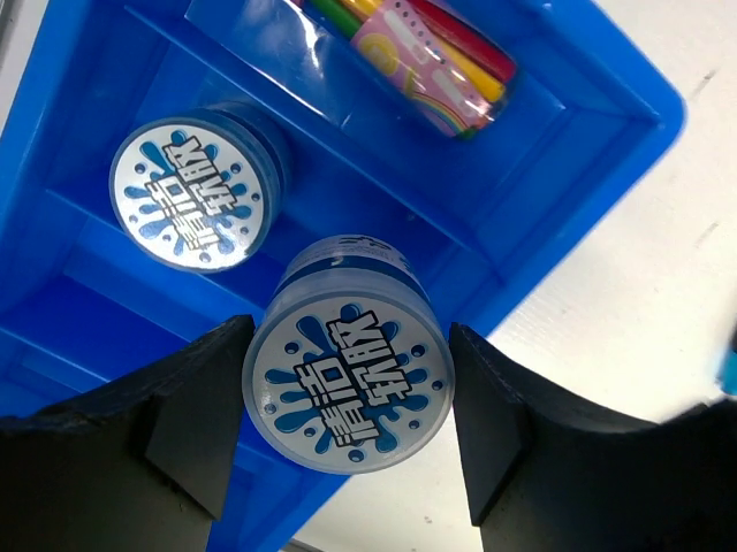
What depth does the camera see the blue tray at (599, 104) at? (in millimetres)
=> 188
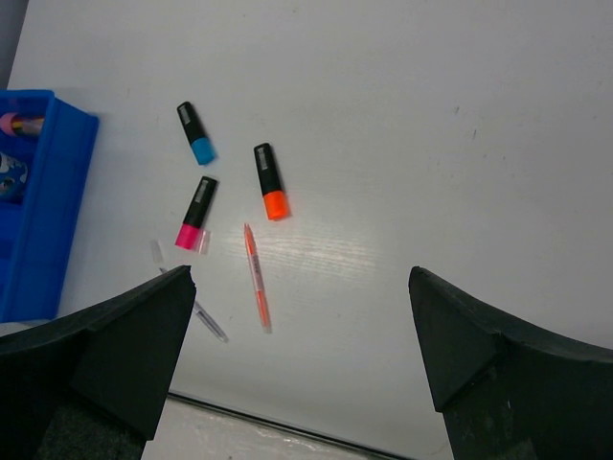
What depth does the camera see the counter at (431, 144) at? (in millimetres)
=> 448
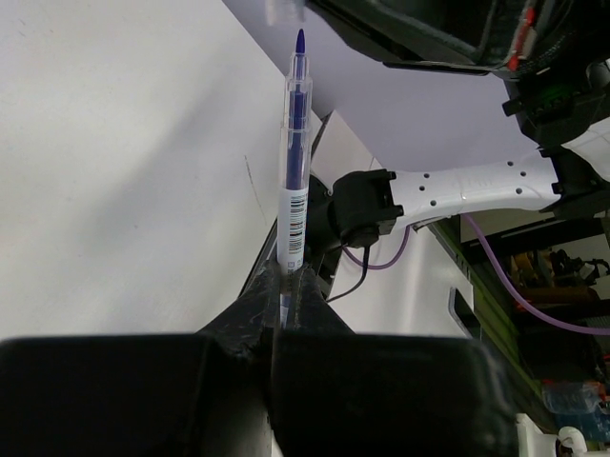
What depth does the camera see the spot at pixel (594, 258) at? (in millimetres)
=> 3734
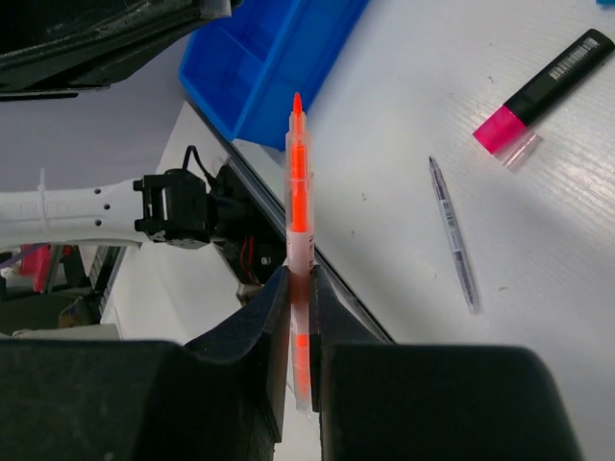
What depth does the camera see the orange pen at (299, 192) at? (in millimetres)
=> 132
